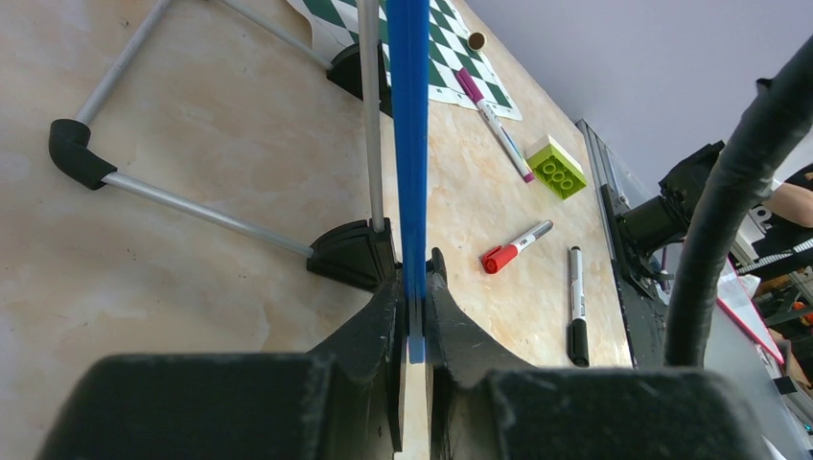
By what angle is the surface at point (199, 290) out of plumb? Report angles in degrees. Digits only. 90
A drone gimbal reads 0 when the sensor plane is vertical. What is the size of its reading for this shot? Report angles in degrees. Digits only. 37
